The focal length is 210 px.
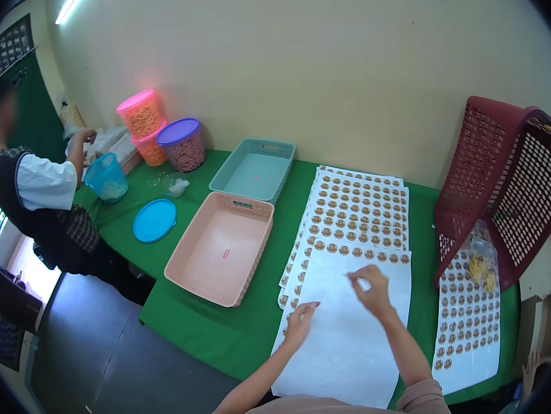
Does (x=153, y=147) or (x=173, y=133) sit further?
(x=153, y=147)

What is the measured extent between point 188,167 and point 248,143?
0.938 feet

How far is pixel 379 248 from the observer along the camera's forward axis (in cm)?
57.2

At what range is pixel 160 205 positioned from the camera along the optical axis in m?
0.749

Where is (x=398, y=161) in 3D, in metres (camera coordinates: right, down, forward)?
(1.109, -0.398, 1.636)

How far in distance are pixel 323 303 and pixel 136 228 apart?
69.6 centimetres

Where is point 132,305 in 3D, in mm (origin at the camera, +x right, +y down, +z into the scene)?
(-1027, 725, 1150)

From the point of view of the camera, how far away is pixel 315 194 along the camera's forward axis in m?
0.726

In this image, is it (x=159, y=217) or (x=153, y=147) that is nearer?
(x=159, y=217)

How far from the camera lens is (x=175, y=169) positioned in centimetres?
86.6

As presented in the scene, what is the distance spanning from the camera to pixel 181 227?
70.6 centimetres

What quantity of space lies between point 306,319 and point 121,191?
3.118 feet

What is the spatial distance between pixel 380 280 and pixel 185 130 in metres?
0.845

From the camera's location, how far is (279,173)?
2.599 feet

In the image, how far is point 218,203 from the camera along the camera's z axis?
68.4 centimetres

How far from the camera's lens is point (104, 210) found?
727 millimetres

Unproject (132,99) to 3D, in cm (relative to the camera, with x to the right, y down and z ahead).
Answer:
(-65.0, -48.6, 70.7)

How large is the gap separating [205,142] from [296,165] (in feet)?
1.399

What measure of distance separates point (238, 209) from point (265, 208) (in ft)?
0.332

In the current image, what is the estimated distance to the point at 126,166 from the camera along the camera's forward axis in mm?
960
